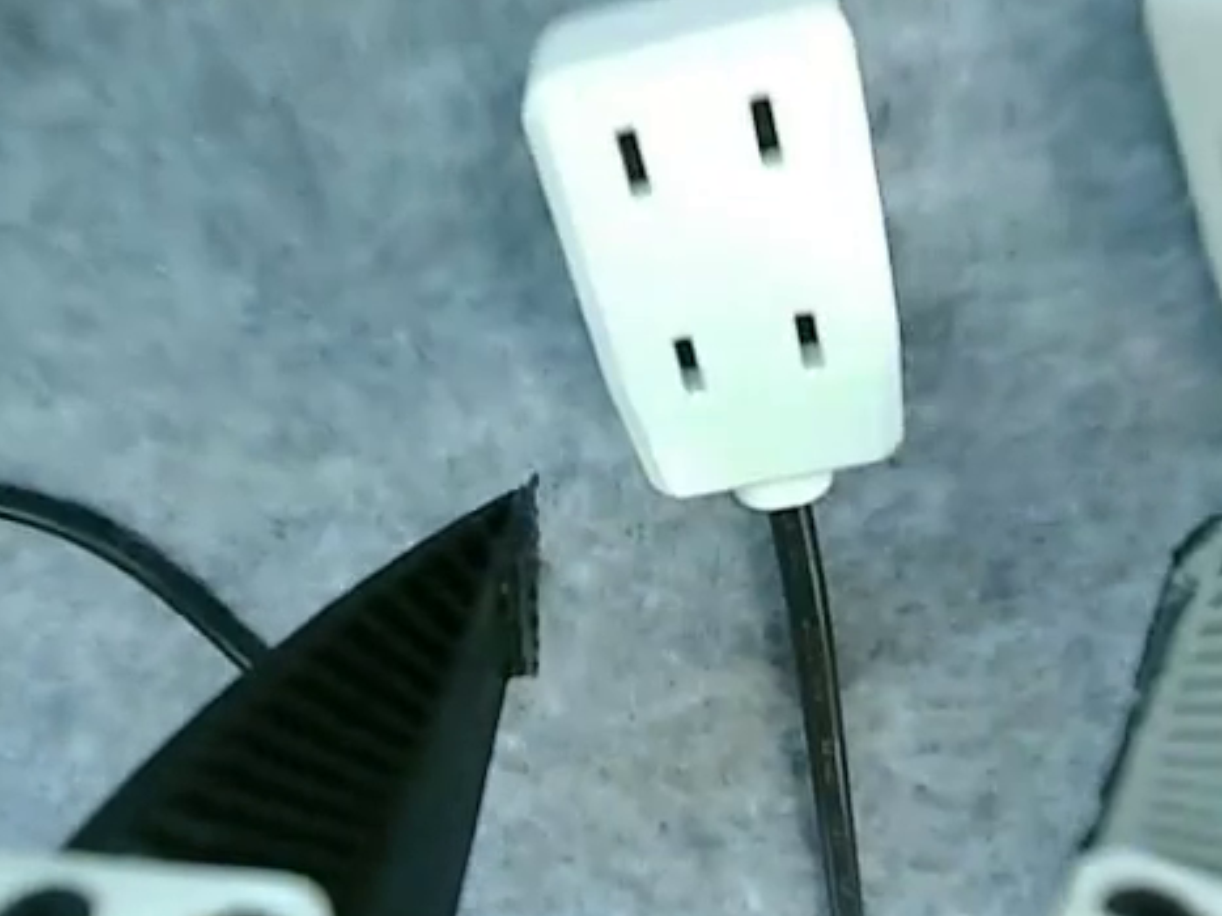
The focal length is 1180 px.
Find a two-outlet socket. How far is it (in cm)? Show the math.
Pixel: (720, 234)
Endpoints: (575, 286), (879, 209)
Span in the image = √((879 − 575)² + (286 − 209)²) = 314 px
Real span ≈ 2.6 cm
Distance from the camera = focal length × real span ÷ span in the image = 1180 × 2.6 ÷ 314 = 9.8 cm
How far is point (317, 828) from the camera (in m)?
0.09
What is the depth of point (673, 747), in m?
0.17
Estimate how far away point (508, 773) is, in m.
0.17
